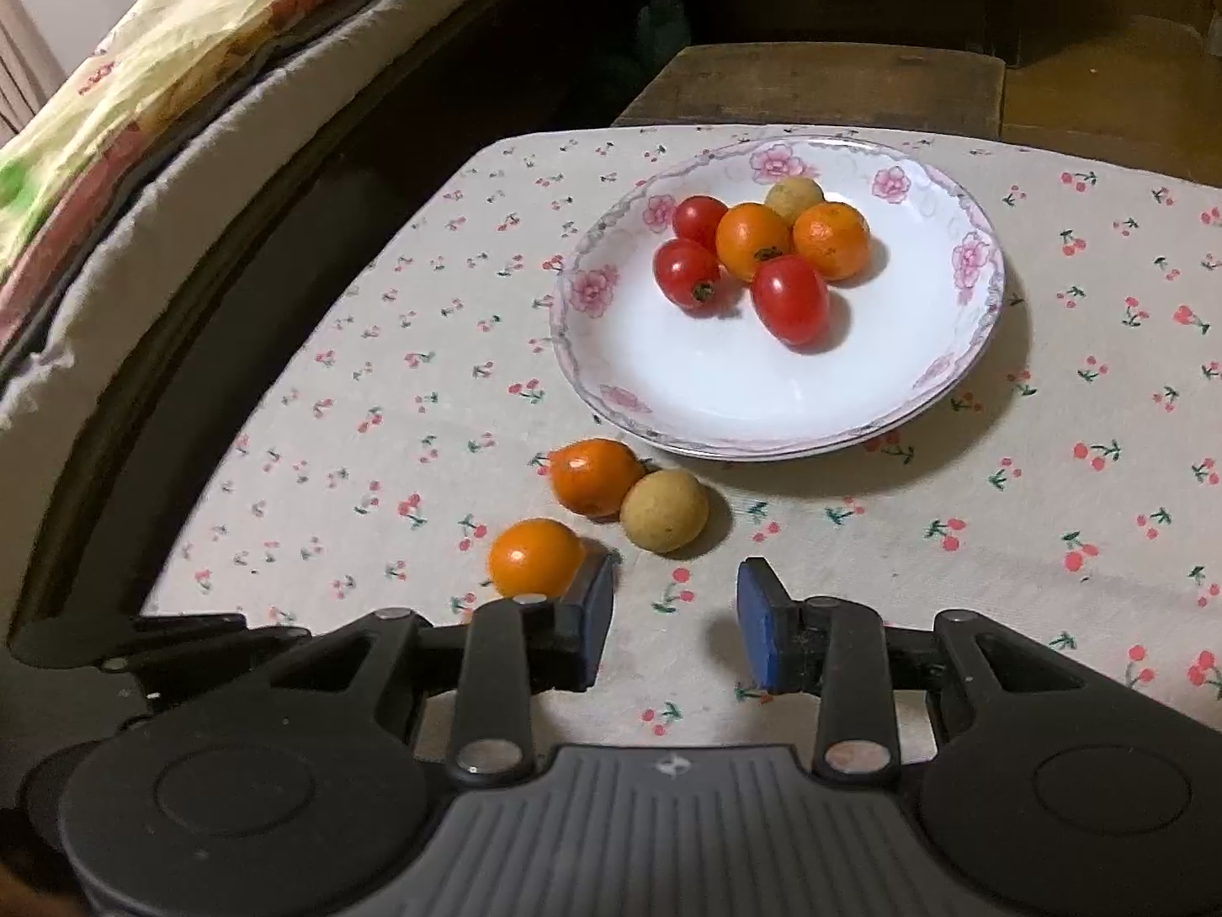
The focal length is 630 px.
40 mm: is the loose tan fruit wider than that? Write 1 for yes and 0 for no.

0

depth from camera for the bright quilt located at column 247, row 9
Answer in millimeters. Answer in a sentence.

That's 338 mm.

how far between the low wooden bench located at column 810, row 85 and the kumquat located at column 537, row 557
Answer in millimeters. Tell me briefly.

Roughly 378 mm in a straight line.

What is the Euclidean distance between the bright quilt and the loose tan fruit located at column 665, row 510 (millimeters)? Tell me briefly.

About 523 mm.

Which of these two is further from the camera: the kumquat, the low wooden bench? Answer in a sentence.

That's the low wooden bench.

